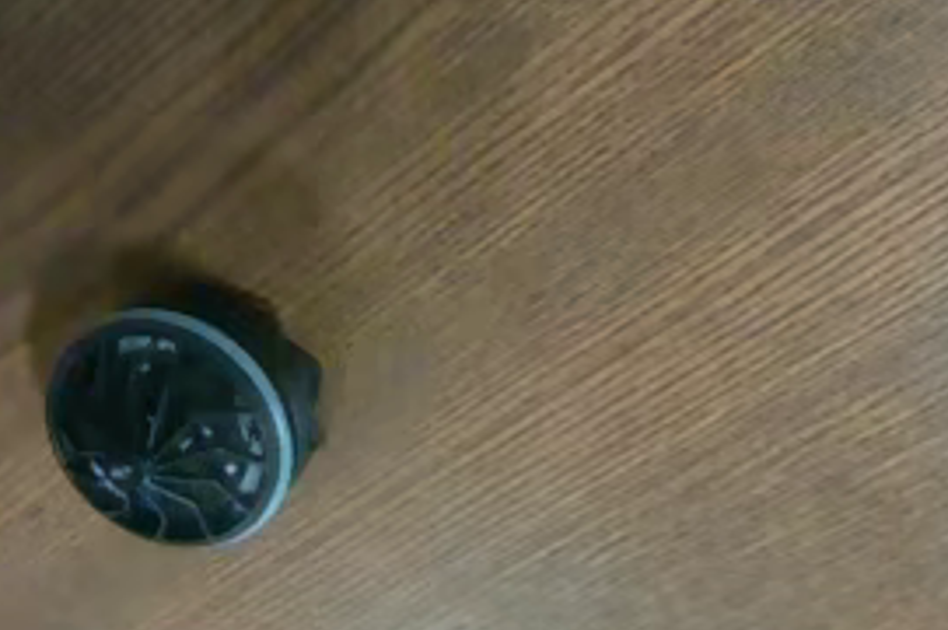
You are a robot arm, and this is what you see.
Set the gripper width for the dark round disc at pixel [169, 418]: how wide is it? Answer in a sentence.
In reality, the dark round disc at pixel [169, 418] is 0.051 metres wide.
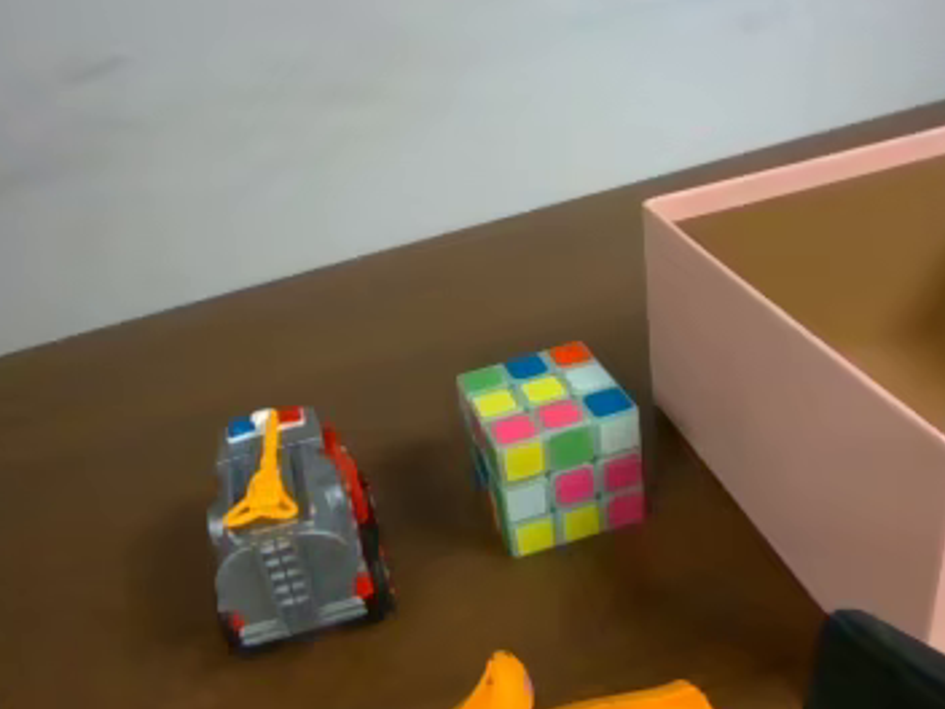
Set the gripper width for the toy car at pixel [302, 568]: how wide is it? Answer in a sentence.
In reality, the toy car at pixel [302, 568] is 0.061 metres wide.
